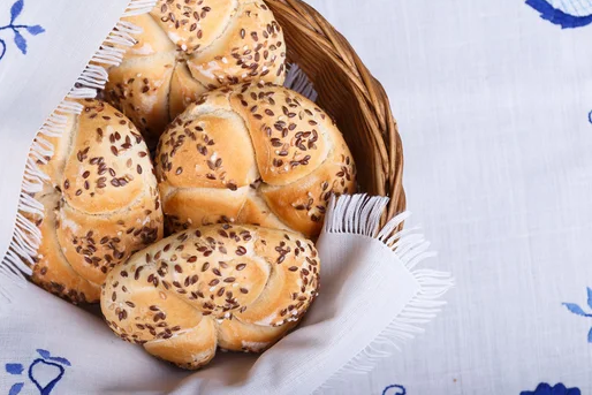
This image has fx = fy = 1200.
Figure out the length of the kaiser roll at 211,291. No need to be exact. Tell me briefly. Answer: I'd put the kaiser roll at 211,291 at 102 mm.
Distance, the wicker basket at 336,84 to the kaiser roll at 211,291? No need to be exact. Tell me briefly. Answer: It's about 150 mm.
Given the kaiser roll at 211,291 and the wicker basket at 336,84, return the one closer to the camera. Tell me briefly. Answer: I'd say the kaiser roll.
